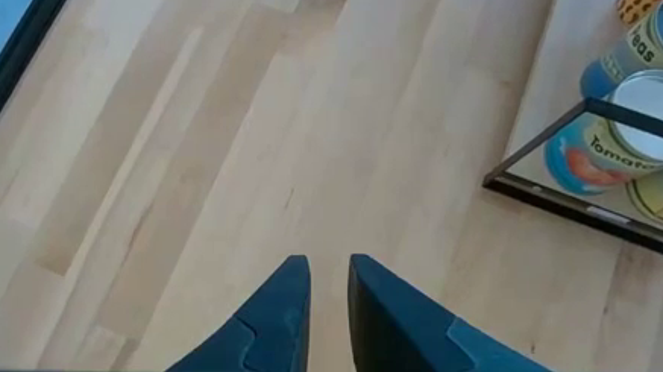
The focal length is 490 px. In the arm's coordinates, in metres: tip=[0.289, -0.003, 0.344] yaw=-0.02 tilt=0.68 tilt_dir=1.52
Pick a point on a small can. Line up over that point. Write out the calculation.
Small can: at (603, 154)
Going straight down, the gripper lands at: (283, 341)
Gap right in the picture ≈ 0.230 m
Gap up in the picture ≈ 0.126 m
Picture right, in the arm's axes = (cos(yaw), sin(yaw)) = (cos(-0.02), sin(-0.02)) = (1.000, -0.020)
Picture up, in the arm's axes = (-sin(yaw), cos(yaw)) = (0.020, 1.000)
Move = gap right * picture right + gap up * picture up = 0.230 * (1.000, -0.020) + 0.126 * (0.020, 1.000) = (0.233, 0.121) m
New position = tip + move = (0.289, -0.003) + (0.233, 0.121) = (0.522, 0.118) m
Distance to move = sqrt(0.233^2 + 0.121^2) = 0.263 m
Lined up before moving (within 0.02 m)? 0.263 >= 0.02, so no
